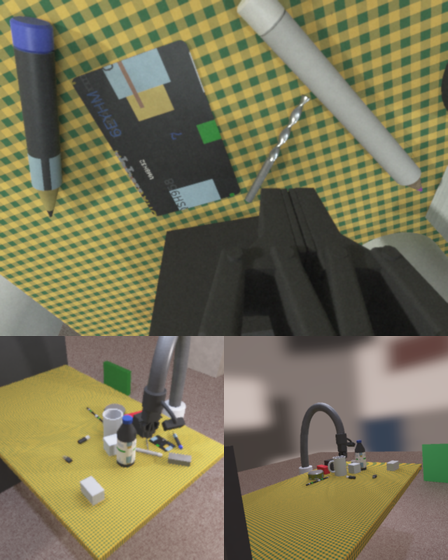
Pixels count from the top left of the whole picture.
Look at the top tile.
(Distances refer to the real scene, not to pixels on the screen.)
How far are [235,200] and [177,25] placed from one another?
95mm

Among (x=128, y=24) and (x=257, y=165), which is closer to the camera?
(x=128, y=24)

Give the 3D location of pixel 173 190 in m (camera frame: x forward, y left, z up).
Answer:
(0.161, 0.028, -0.012)

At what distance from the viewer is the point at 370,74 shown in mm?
130

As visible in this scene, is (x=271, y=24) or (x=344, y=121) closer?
(x=271, y=24)

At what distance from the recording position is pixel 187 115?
0.14 m

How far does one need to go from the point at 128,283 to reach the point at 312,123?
166 mm

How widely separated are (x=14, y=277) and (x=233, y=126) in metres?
0.19

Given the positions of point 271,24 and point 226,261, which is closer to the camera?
point 226,261

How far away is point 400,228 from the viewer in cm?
18.7

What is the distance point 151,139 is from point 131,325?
0.18 m

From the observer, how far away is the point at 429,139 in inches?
5.90

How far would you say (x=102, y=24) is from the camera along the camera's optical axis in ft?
0.38

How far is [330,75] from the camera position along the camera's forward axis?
0.12 metres

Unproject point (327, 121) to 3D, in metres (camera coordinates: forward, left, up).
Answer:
(0.142, -0.051, 0.023)

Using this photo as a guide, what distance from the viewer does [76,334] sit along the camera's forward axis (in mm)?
1409

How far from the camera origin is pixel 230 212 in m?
0.17
